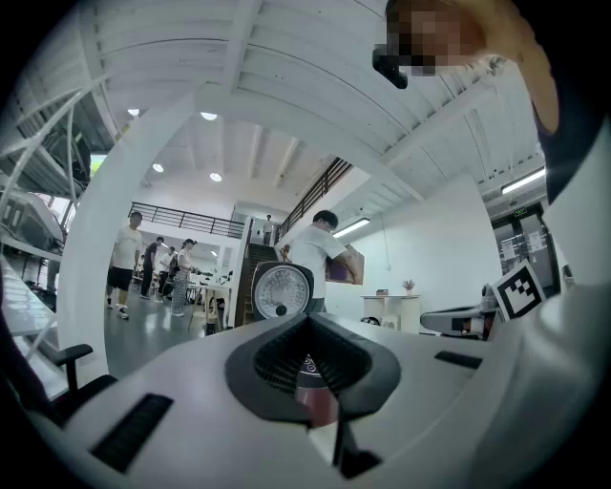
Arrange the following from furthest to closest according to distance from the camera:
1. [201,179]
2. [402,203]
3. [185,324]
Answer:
[201,179] > [402,203] > [185,324]

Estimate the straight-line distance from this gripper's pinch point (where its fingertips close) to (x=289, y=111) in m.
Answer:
1.77

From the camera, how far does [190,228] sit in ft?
15.23

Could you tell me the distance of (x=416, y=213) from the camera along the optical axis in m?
2.30

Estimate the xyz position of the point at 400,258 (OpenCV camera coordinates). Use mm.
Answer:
(1803, 287, 2473)

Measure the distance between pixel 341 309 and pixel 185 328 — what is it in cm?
346.0

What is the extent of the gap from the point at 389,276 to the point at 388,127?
2518 millimetres

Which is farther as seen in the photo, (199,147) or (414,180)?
(199,147)

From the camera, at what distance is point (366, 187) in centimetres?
206.3

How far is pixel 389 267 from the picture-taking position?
2.64 metres

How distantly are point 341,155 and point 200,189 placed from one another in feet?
19.70

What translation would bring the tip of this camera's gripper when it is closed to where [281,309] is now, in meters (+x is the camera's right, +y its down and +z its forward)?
(-0.110, 0.215, 0.434)

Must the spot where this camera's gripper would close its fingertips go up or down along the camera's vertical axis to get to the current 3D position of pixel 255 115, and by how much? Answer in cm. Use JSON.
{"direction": "up", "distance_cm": 131.5}

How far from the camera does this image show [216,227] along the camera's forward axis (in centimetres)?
511.5

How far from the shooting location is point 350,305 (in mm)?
3340

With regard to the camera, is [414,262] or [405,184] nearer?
[405,184]

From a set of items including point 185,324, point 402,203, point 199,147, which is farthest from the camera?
point 199,147

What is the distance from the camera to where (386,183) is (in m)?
2.22

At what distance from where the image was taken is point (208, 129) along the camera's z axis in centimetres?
342.1

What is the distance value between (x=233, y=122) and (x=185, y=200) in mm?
3501

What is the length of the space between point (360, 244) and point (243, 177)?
5620 mm

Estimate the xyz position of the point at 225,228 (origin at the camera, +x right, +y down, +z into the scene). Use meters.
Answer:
(-3.201, -0.584, 5.250)

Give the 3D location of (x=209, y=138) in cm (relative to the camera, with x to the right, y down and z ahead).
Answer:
(-334.6, -364.6, 373.8)

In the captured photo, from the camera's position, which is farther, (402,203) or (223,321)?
(402,203)

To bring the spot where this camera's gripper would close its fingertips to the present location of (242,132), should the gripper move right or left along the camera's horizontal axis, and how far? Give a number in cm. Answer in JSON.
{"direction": "left", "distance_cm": 213.3}

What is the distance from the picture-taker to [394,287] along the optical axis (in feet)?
8.03

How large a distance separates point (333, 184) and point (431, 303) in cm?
291.2
